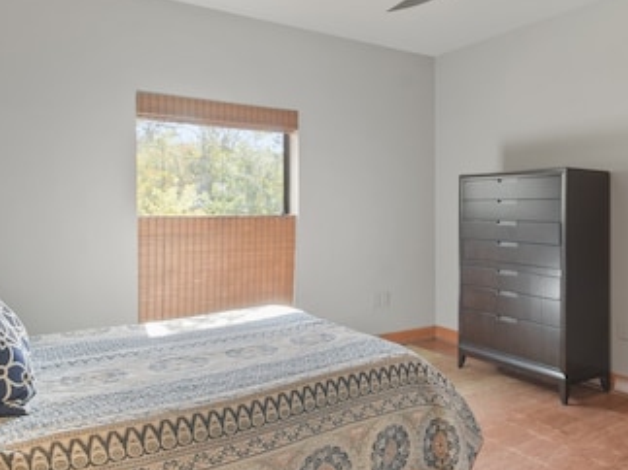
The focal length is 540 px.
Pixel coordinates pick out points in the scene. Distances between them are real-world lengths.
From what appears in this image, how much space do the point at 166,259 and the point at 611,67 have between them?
3.38 m

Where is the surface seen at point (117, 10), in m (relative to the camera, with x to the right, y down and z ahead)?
(-1.25, -1.49, 3.82)

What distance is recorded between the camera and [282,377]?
2049mm

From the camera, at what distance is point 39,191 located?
3.70 meters

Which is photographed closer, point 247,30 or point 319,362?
point 319,362

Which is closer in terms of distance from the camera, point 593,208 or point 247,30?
point 593,208

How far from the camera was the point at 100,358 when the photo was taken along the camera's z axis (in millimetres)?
2501

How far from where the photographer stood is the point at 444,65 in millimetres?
4979

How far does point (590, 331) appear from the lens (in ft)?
11.0

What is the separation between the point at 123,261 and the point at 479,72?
321cm

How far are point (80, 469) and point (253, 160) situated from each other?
3033 millimetres

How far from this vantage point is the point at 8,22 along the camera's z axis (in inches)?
141

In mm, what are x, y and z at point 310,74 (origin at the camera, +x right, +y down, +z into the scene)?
(0, -1327, 4490)

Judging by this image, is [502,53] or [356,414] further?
[502,53]

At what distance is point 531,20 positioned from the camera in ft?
12.9

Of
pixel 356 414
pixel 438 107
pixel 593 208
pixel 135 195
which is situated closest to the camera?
pixel 356 414

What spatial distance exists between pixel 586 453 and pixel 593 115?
2.26 m

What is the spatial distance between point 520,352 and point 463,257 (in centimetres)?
87

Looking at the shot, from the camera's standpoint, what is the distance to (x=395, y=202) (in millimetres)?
4911

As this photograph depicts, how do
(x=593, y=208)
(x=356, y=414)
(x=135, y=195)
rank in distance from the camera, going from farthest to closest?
(x=135, y=195)
(x=593, y=208)
(x=356, y=414)

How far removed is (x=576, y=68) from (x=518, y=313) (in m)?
1.84

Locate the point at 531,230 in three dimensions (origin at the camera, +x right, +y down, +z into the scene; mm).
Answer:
(1497, -31, 3477)

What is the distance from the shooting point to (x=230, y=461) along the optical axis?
5.89ft
